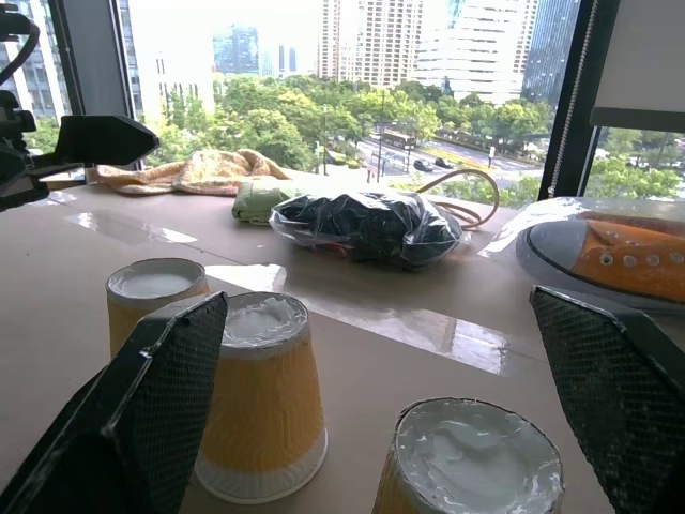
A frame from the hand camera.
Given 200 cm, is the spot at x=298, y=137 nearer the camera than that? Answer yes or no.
yes
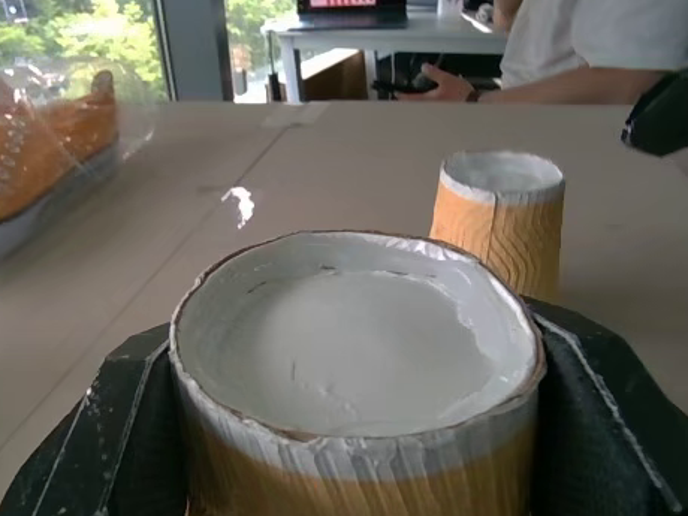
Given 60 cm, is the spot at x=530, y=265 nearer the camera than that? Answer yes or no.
yes
